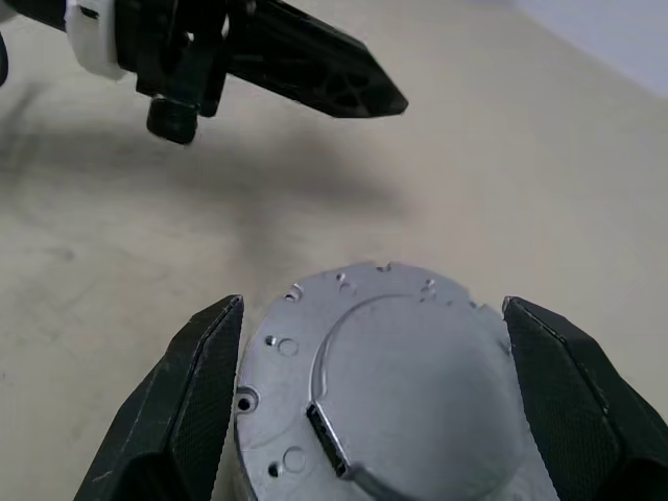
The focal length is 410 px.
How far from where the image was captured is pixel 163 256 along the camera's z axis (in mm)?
163

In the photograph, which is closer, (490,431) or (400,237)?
(490,431)

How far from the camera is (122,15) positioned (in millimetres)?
127

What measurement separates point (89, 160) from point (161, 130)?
3.41 inches

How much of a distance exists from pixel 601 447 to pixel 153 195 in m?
0.179

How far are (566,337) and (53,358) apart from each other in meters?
0.140

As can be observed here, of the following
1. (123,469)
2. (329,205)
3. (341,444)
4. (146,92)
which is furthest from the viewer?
(329,205)

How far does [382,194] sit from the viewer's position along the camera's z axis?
0.216m

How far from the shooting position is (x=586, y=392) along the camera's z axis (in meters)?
0.070

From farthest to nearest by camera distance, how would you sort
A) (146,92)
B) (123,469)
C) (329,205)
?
(329,205) → (146,92) → (123,469)

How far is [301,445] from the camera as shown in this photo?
92 mm

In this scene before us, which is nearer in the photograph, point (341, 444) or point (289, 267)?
point (341, 444)

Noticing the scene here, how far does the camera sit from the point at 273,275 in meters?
0.170

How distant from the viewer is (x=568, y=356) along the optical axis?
0.076m

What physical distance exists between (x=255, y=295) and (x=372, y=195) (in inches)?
3.40

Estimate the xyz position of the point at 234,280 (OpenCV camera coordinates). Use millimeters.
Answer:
(-37, 12, 164)

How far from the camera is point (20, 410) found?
11.3 cm

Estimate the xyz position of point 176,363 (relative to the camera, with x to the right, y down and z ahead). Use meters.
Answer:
(-0.027, 0.020, 0.074)

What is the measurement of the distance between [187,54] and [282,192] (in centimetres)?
8.2

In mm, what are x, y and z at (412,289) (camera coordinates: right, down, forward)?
(24, 11, 118)

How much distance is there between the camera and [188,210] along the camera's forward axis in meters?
0.183

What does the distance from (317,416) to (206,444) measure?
3.1cm
